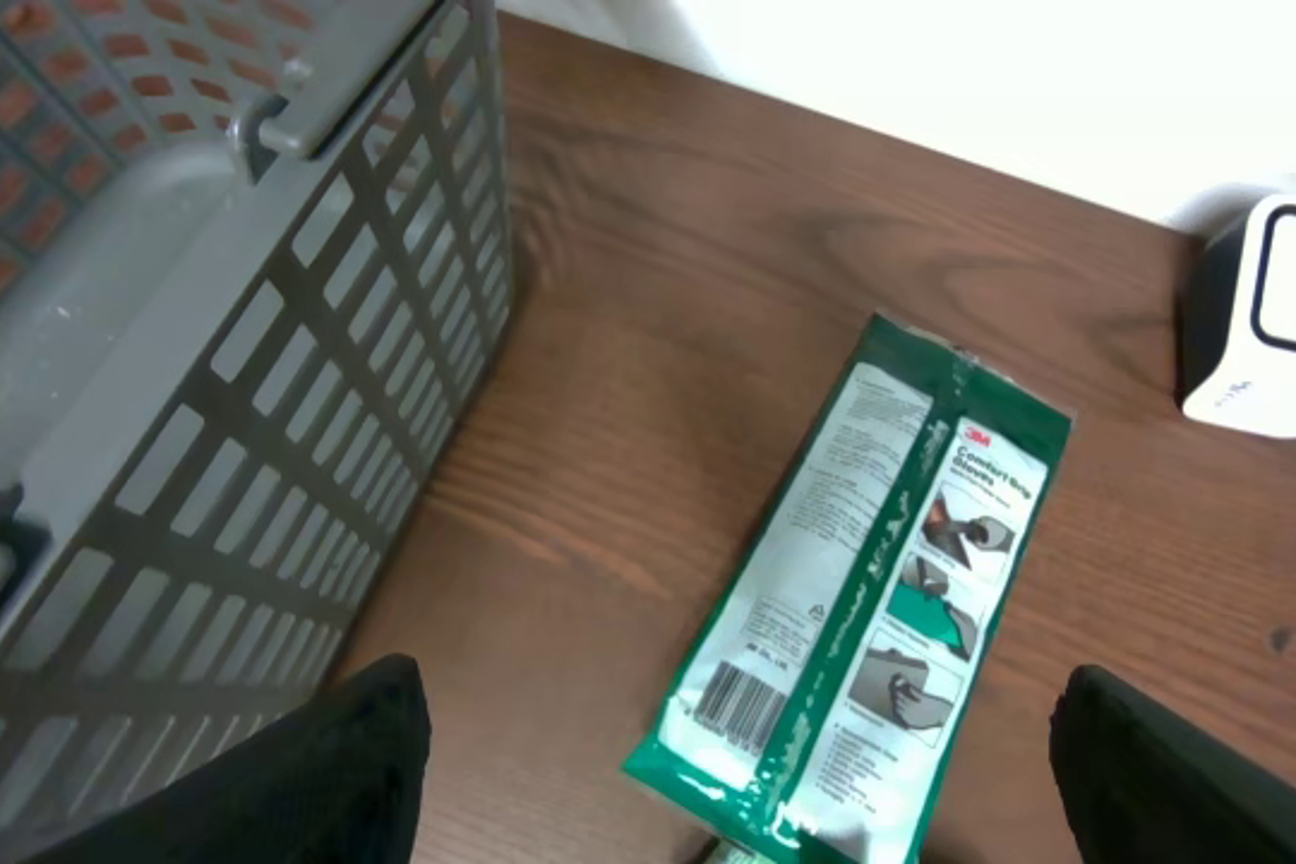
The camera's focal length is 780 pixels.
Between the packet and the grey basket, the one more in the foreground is the grey basket.
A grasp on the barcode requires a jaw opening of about 3.5 centimeters.
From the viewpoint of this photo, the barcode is 36.6 centimeters away.
